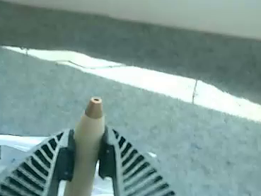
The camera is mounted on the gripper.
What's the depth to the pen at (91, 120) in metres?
I'd say 0.128 m.
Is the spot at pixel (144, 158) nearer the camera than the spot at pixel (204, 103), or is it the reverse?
The nearer one is the spot at pixel (144, 158).
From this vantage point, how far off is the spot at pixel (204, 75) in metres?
Its depth is about 0.489 m.
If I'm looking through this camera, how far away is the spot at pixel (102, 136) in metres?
0.133 m or so.
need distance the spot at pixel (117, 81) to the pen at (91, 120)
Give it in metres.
The distance is about 0.382 m.
